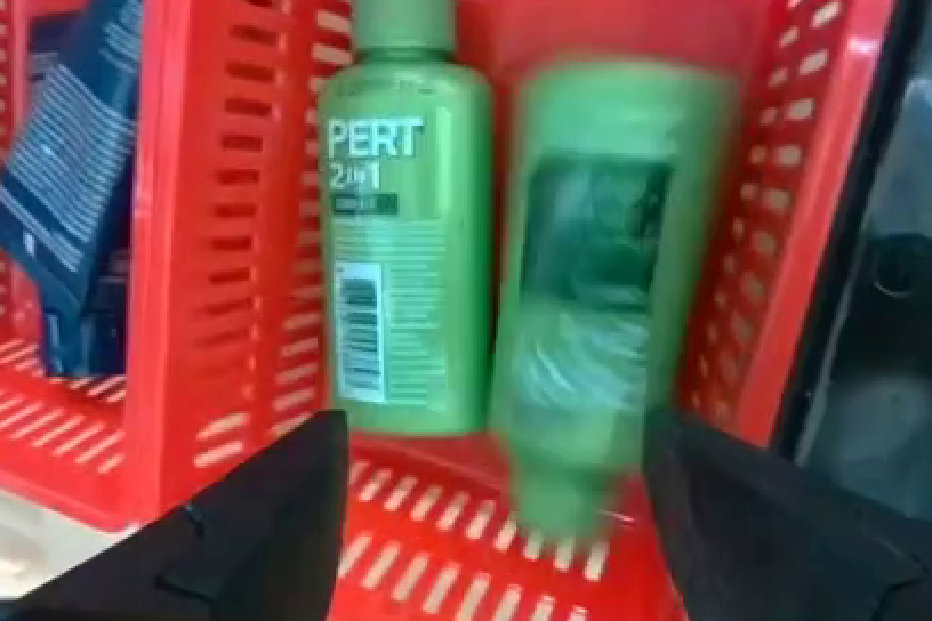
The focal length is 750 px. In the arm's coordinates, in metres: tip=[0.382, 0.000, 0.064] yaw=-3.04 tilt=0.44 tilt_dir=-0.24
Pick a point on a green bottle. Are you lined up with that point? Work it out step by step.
Green bottle: pixel (581, 284)
Going straight down, the gripper lands at: (580, 379)
Error right in the image ≈ 0.000 m
Error up in the image ≈ 0.019 m
Image right, in the arm's axes = (cos(yaw), sin(yaw)) = (cos(-3.04), sin(-3.04)) = (-0.995, -0.101)
Image up, in the arm's axes = (-sin(yaw), cos(yaw)) = (0.101, -0.995)
Move = error right · image right + error up · image up = 0.000 · (-0.995, -0.101) + 0.019 · (0.101, -0.995) = (0.002, -0.019) m
Target = tip + move = (0.382, 0.000) + (0.002, -0.019) = (0.384, -0.019) m
Length of the move = √(0.002² + (-0.019)²) = 0.019 m
Lined up (within 0.02 m)? 0.019 < 0.02, so yes
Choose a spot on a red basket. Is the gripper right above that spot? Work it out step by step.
Red basket: pixel (789, 190)
Going straight down, the gripper lands at: (580, 379)
Error right in the image ≈ 0.034 m
Error up in the image ≈ 0.038 m
Image right, in the arm's axes = (cos(yaw), sin(yaw)) = (cos(-3.04), sin(-3.04)) = (-0.995, -0.101)
Image up, in the arm's axes = (-sin(yaw), cos(yaw)) = (0.101, -0.995)
Move = error right · image right + error up · image up = 0.034 · (-0.995, -0.101) + 0.038 · (0.101, -0.995) = (-0.030, -0.041) m
Target = tip + move = (0.382, 0.000) + (-0.030, -0.041) = (0.352, -0.041) m
Length of the move = √((-0.030)² + (-0.041)²) = 0.051 m
Lined up (within 0.02 m)? 0.051 ≥ 0.02, so no
